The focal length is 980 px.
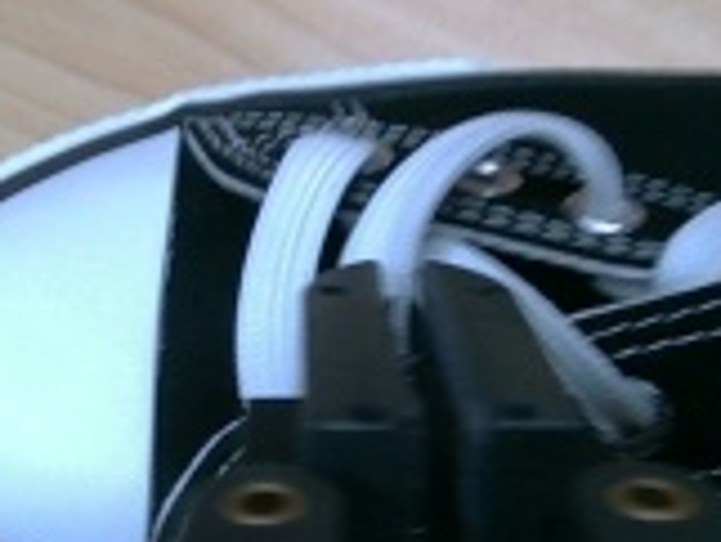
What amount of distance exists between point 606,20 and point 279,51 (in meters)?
0.061

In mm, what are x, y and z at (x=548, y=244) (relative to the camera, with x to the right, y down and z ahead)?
(25, -4, 131)

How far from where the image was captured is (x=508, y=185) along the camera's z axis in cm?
13.6

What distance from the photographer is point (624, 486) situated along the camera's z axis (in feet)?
0.236

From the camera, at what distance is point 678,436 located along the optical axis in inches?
3.93

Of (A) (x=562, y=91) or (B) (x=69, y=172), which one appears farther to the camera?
(B) (x=69, y=172)

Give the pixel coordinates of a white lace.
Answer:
(400, 221)

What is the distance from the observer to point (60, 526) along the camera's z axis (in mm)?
147

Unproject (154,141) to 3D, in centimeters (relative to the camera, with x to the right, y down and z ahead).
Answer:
(-3.7, -2.3, 17.2)

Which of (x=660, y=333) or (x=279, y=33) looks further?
(x=279, y=33)

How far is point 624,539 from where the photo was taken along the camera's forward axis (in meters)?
0.066

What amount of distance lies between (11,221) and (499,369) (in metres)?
0.113

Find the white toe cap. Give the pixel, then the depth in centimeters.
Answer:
(24, 387), 15.9 centimeters

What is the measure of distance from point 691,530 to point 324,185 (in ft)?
0.253

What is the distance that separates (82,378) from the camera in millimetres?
159

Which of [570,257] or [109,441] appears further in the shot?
[109,441]

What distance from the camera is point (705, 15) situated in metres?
0.182

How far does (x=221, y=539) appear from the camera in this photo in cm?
6.5

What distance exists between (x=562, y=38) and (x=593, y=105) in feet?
0.146
